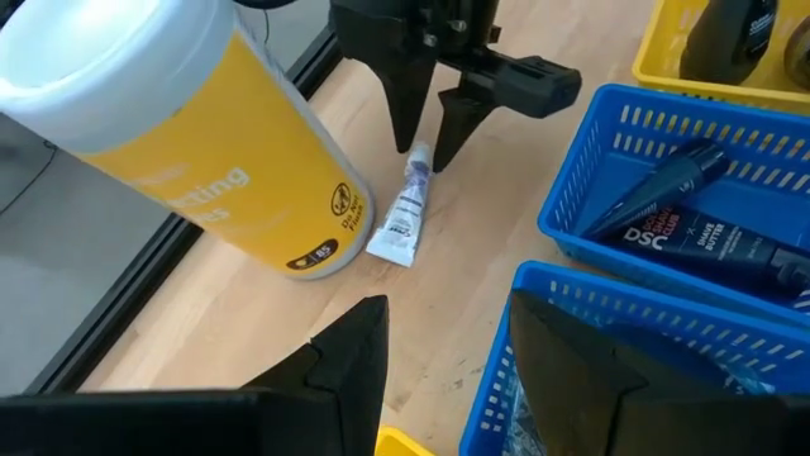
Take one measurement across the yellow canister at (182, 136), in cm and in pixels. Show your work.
Actual size ≈ 9.3 cm
Edge pixels: (149, 196), (244, 27)
Apparent size = sqrt((244 - 149)^2 + (196 - 27)^2) = 194 px
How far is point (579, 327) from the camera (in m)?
0.08
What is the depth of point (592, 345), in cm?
7.3
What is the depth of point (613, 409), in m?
0.06
